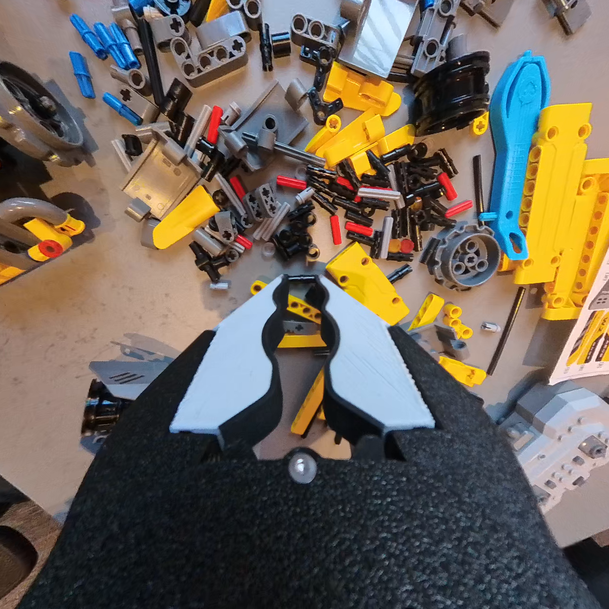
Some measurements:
> Which one's nearer, pixel x=540, y=405 or pixel x=331, y=410?
Pixel x=331, y=410
> does pixel x=387, y=307 exceed 20 centimetres in distance from the camera
Nope
> What's the distance from my viewpoint to pixel x=457, y=265? In cm, please.
15.4 centimetres
